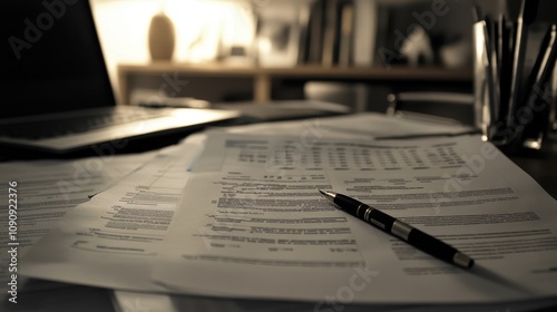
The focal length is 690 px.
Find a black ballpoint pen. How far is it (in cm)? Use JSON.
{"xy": [400, 230], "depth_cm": 48.7}
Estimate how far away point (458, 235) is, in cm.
48.7
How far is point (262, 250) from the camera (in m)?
0.474
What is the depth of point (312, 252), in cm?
47.4
